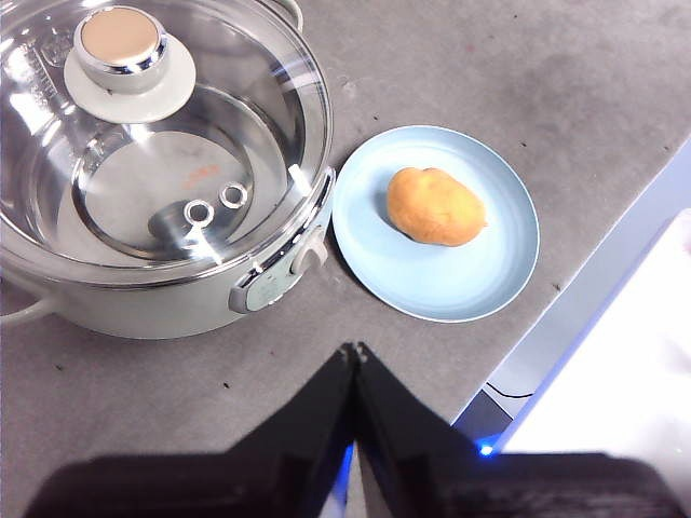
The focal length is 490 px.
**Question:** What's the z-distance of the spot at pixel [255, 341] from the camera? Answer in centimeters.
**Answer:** 41.0 centimeters

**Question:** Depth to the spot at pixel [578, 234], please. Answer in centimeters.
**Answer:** 50.2 centimeters

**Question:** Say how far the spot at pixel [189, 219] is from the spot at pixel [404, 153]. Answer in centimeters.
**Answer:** 23.7 centimeters

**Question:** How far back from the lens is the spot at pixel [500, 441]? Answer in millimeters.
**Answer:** 422 millimeters

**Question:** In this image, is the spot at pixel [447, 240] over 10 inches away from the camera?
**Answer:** Yes

